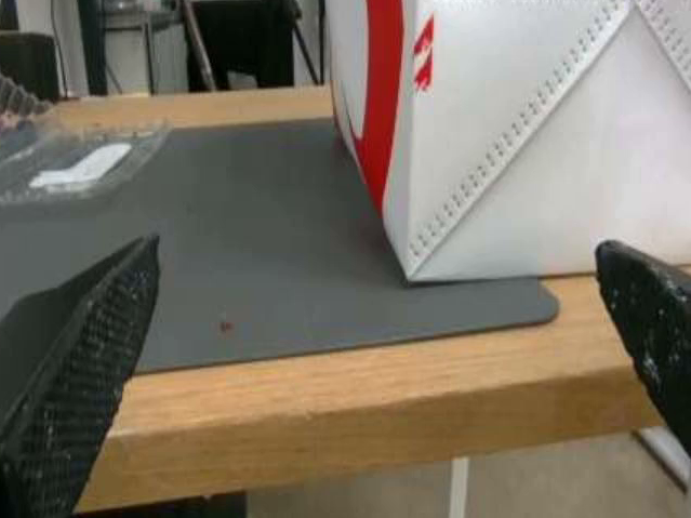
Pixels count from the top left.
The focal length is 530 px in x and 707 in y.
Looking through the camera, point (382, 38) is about 249 millimetres away.
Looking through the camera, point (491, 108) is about 218 millimetres away.
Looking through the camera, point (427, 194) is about 224 millimetres away.
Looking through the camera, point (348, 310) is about 222 millimetres away.
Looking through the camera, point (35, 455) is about 74 millimetres away.
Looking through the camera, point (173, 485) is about 170 millimetres away.
